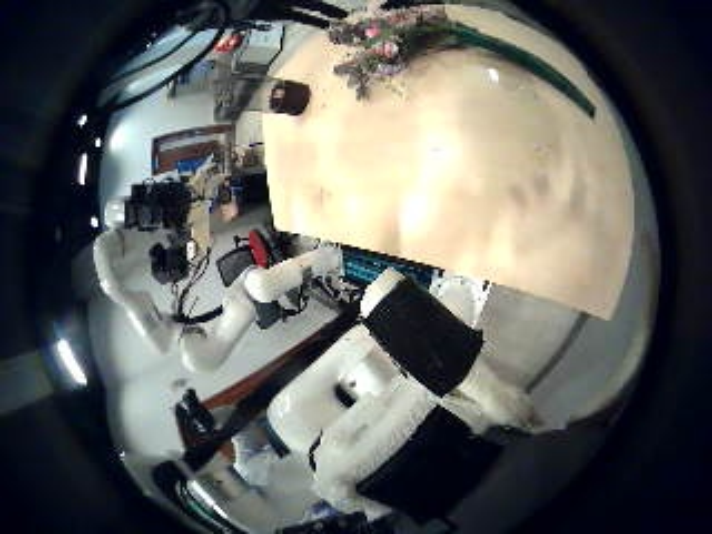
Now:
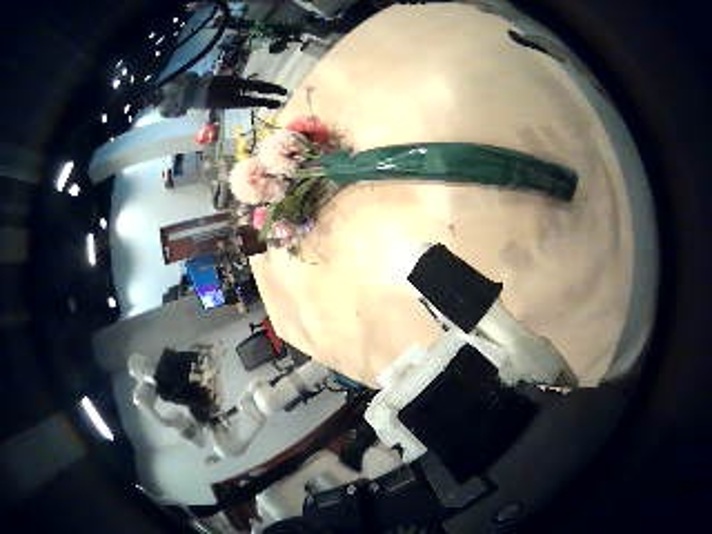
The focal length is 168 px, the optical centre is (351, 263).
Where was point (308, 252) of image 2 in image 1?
[382, 93]
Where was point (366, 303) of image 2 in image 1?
[450, 136]
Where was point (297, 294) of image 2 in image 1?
[339, 148]
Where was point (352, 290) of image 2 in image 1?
[436, 124]
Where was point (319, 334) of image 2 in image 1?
[356, 195]
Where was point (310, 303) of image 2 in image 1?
[359, 153]
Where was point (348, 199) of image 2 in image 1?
[452, 57]
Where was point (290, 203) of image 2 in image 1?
[411, 33]
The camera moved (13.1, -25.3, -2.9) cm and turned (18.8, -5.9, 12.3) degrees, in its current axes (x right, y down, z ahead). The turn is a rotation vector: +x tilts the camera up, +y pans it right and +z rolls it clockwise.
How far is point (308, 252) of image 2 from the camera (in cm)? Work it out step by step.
Same point in image 1: (382, 93)
Lens distortion: too large to triangulate
Depth ≈ 38.8 cm
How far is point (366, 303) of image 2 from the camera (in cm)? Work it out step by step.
Same point in image 1: (450, 136)
Lens distortion: too large to triangulate
Depth ≈ 30.3 cm
